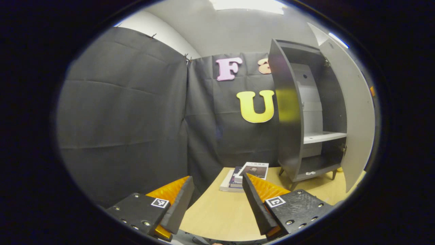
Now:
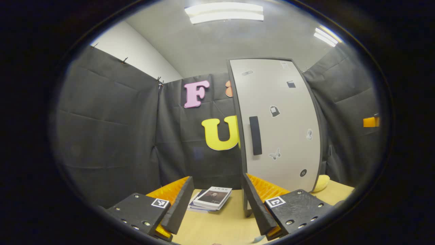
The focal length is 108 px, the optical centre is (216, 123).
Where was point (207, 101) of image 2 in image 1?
[241, 75]
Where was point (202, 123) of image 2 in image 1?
[237, 95]
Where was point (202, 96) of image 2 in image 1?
[235, 70]
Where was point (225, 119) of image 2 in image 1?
[261, 92]
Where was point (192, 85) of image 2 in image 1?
[224, 60]
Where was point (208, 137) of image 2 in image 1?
[244, 109]
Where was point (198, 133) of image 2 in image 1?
[232, 104]
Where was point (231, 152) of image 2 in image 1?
[267, 125]
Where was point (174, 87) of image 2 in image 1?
[204, 62]
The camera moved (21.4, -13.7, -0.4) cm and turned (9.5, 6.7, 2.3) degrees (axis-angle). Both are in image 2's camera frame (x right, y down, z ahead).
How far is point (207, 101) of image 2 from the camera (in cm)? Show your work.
Match in image 1: (241, 75)
Lens distortion: too large to triangulate
Estimated depth ≈ 114.2 cm
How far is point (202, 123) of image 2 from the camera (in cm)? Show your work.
Match in image 1: (237, 95)
Lens distortion: too large to triangulate
Estimated depth ≈ 107.0 cm
